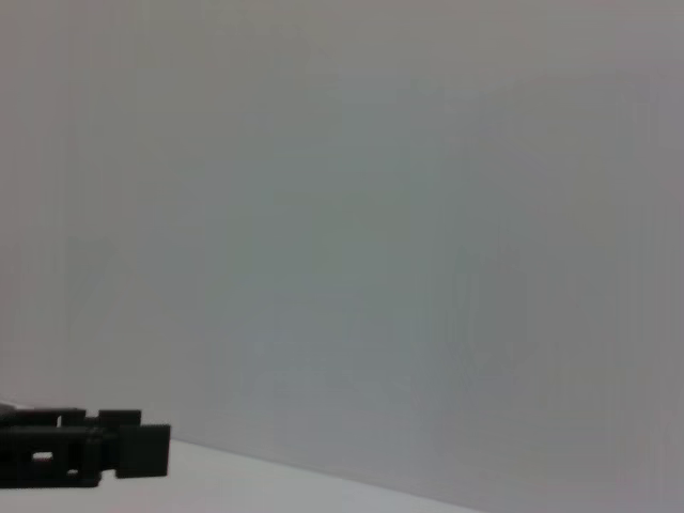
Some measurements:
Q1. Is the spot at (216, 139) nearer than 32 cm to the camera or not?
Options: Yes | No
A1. No

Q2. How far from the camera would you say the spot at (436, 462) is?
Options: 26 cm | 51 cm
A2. 51 cm

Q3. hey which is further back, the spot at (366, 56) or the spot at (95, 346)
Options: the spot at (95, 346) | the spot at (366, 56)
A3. the spot at (95, 346)

